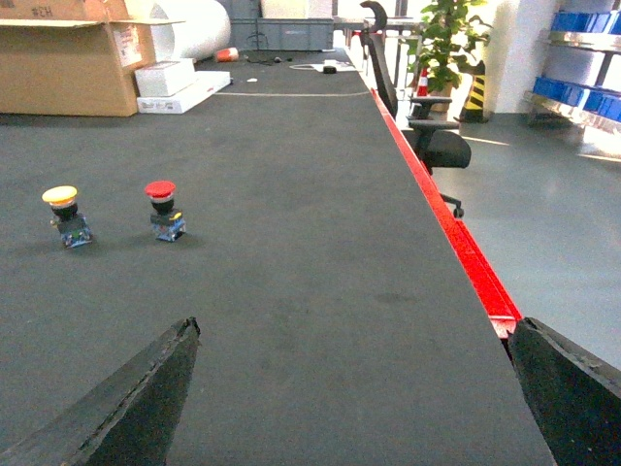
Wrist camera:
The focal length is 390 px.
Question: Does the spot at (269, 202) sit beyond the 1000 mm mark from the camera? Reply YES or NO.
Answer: NO

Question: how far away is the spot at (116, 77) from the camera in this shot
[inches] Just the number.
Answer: 43.4

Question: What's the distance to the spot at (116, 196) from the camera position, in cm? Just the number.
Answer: 69.0

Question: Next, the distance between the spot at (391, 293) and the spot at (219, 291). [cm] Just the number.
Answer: 20.2

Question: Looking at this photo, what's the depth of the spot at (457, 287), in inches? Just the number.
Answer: 18.5

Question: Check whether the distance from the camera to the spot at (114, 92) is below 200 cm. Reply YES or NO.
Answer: YES

